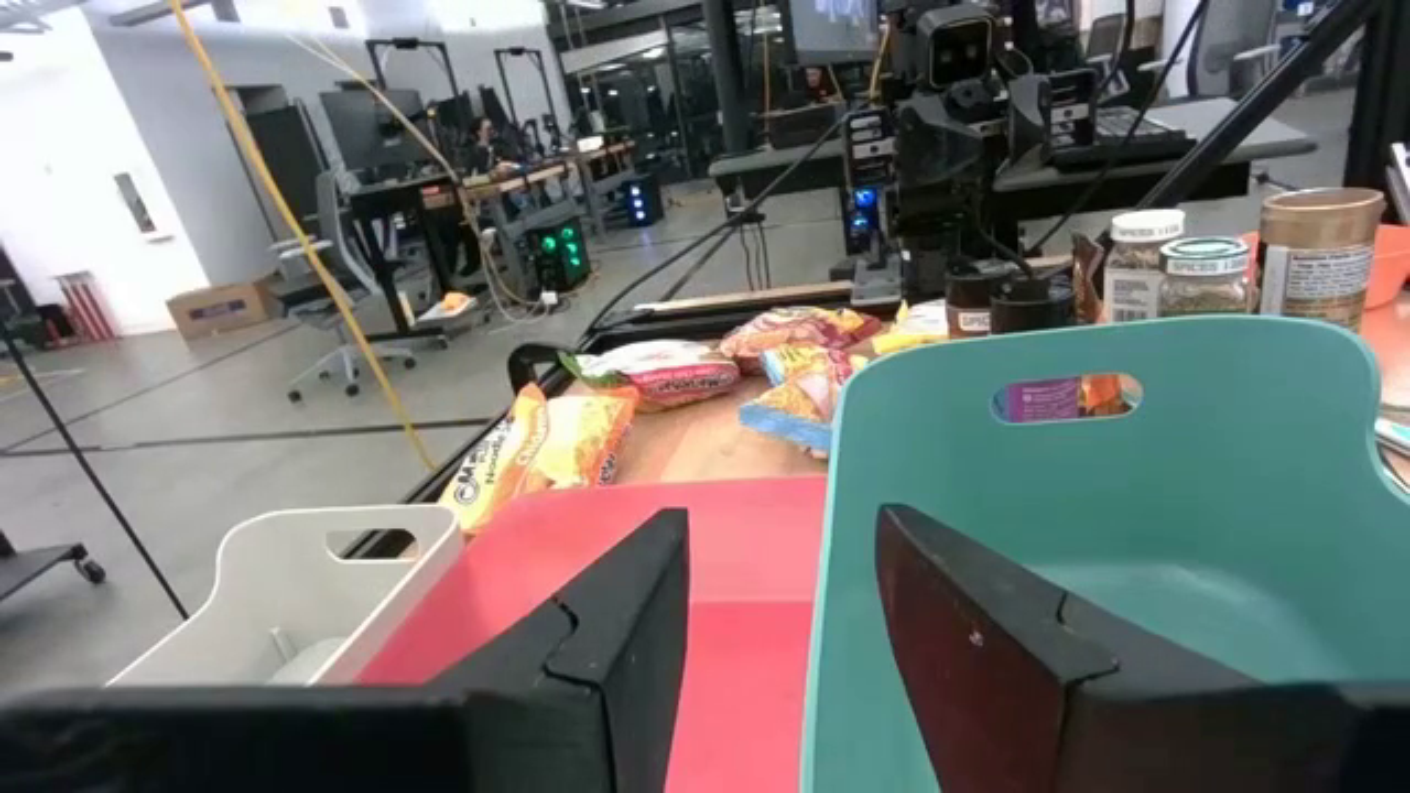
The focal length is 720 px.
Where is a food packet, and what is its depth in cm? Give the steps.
Pixel: (677, 373)
Endpoints: (586, 385), (735, 364)
Size in pixels = √((735 − 586)² + (385 − 364)²) = 150 px
Physical size ≈ 13.1 cm
Distance from the camera = focal length × physical size / size in pixels = 720 × 13.1 / 150 = 62.9 cm
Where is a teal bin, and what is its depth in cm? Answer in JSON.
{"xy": [1206, 507], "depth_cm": 30.2}
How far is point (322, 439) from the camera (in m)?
3.239
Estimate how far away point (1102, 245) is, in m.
0.532
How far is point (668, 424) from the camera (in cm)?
59.3
